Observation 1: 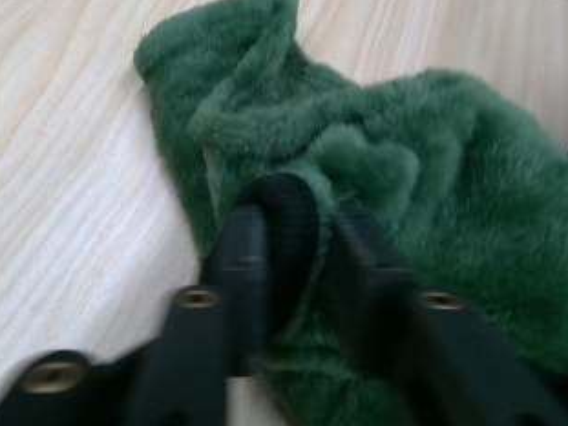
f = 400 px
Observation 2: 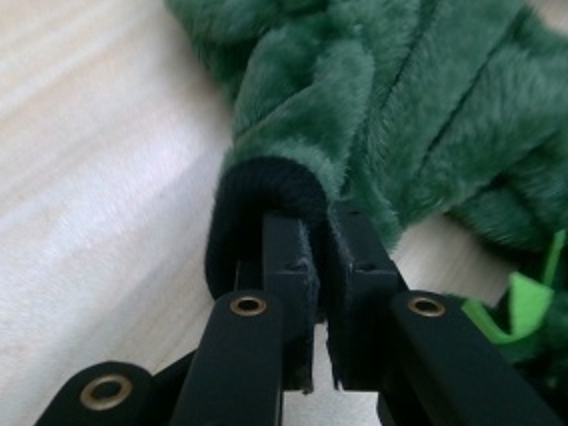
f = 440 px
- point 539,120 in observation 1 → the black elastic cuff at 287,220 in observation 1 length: 0.199m
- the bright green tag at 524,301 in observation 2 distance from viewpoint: 0.107m
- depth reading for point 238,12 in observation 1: 0.176m
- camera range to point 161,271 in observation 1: 0.142m
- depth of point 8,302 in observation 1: 0.125m
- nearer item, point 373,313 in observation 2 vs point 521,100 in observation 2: point 373,313 in observation 2
